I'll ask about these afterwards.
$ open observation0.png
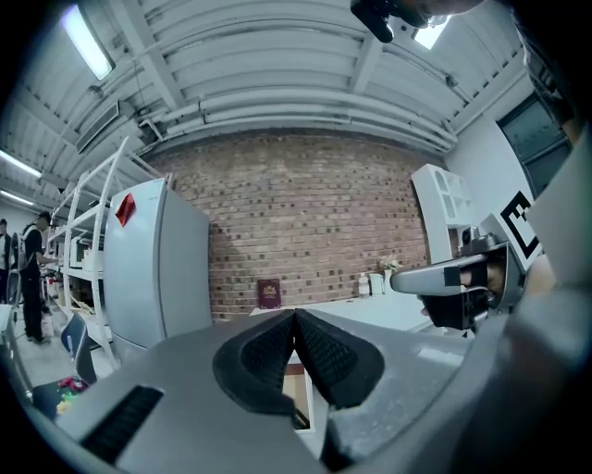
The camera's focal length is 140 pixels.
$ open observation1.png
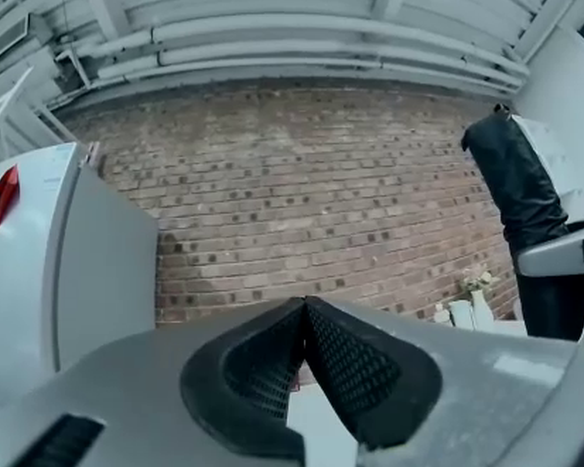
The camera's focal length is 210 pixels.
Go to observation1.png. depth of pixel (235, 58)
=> approx. 106.4 centimetres
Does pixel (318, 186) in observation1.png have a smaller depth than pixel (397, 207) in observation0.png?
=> yes
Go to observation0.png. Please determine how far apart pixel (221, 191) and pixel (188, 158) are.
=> approx. 70.8 centimetres
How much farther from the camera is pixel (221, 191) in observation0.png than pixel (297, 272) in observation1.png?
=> 20.2 centimetres
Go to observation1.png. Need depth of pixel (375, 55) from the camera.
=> approx. 110.4 centimetres
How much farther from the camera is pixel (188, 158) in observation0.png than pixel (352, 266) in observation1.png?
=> 24.0 centimetres
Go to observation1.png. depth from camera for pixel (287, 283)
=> approx. 95.4 centimetres
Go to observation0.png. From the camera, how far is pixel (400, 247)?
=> approx. 118.1 centimetres
